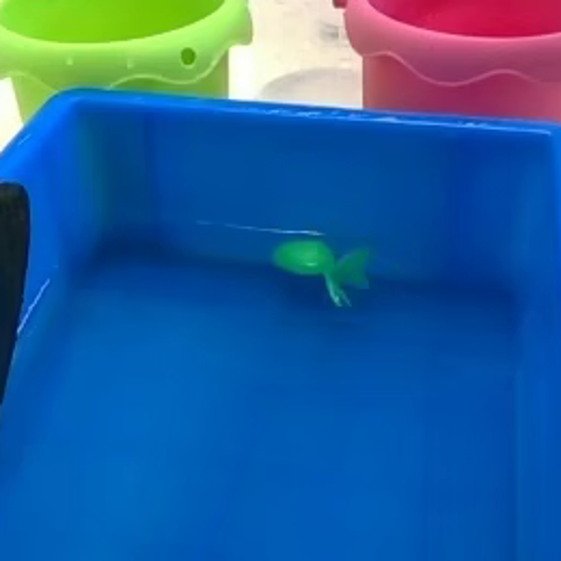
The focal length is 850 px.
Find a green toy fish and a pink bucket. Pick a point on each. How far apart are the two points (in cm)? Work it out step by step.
Green toy fish: at (300, 255), depth ≈ 31.7 cm
Pink bucket: at (521, 59), depth ≈ 31.4 cm
Difference across the image ≈ 11.0 cm
Depth difference = 31.7 - 31.4 = 0.3 cm
Distance = √(difference across the image² + depth difference²) = √(11.0² + 0.3²) = 11.0 cm
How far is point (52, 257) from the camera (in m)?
0.311
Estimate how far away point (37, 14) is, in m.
0.387
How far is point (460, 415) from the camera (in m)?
0.259
